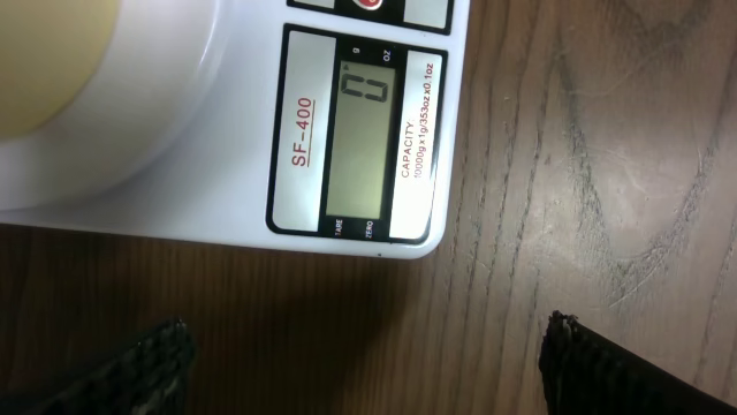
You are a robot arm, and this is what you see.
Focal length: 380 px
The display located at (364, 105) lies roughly 3.0 inches from the fingertips.
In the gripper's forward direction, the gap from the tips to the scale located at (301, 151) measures 1.9 inches.
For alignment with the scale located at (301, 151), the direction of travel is left.
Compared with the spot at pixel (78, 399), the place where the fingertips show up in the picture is higher.
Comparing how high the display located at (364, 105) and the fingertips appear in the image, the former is higher.
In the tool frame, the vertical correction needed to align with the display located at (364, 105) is 1.9 inches up.
